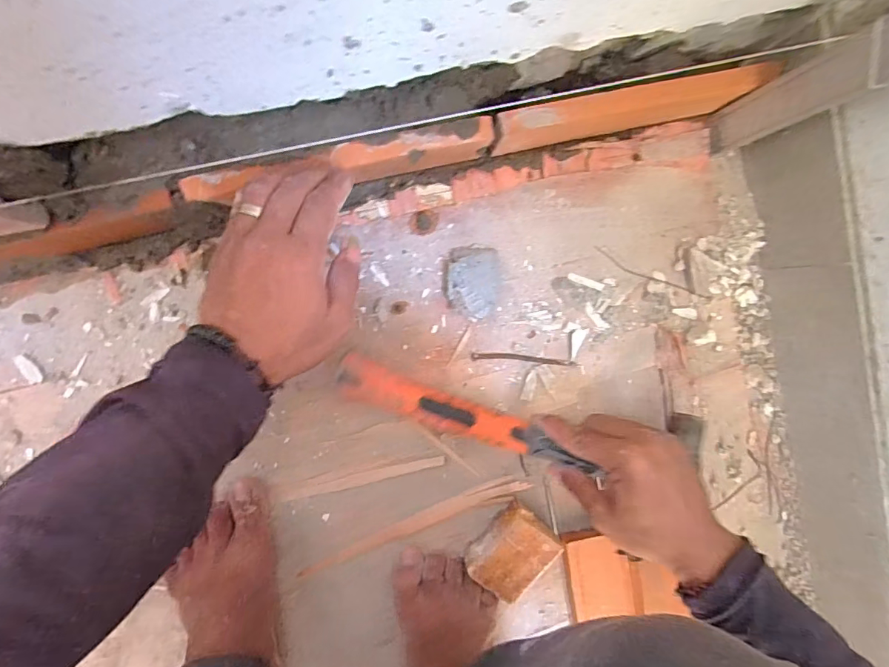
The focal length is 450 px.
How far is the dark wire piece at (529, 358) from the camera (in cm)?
42.0
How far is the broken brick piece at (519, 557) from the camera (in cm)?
41.6
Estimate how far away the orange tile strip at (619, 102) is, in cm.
37.0
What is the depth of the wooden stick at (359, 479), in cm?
40.9
